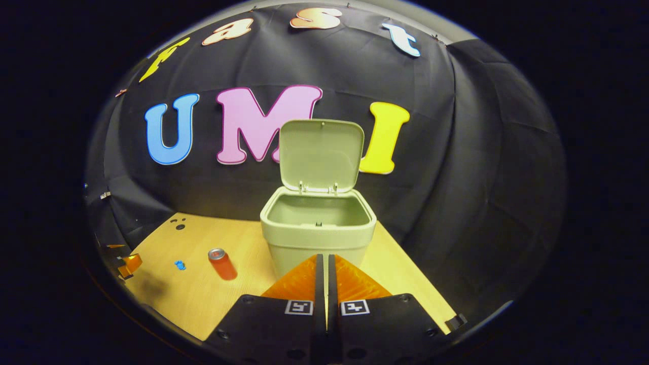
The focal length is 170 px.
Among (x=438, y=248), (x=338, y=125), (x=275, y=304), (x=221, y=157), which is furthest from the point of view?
(x=438, y=248)

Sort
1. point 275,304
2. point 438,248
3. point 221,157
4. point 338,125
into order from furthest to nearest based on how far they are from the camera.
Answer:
point 438,248 > point 221,157 > point 338,125 > point 275,304

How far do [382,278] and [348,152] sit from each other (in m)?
0.404

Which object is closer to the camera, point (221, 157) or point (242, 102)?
point (242, 102)

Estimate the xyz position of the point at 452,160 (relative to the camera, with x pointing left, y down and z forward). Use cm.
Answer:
(-56.0, -13.3, 54.9)

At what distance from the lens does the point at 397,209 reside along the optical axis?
71.3 cm

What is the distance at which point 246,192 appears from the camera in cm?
58.5

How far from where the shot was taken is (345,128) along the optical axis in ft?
1.186

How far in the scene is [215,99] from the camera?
1.251 feet

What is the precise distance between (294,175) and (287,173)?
17 millimetres

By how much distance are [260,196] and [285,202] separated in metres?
0.261

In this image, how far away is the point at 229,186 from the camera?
560 millimetres

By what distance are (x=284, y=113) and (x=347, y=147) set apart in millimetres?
255

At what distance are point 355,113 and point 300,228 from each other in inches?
17.99

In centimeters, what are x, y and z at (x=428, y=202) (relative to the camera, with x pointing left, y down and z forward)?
(-50.8, 8.4, 69.0)

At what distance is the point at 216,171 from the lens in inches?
20.33

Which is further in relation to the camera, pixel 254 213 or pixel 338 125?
pixel 254 213

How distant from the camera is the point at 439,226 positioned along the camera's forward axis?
61.1 centimetres

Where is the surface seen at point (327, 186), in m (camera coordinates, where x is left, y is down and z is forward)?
(-0.006, -0.001, 0.410)

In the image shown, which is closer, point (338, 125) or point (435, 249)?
point (338, 125)

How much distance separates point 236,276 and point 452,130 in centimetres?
103.3

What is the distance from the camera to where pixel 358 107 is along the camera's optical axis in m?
0.480

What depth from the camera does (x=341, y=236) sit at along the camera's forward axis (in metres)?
0.228
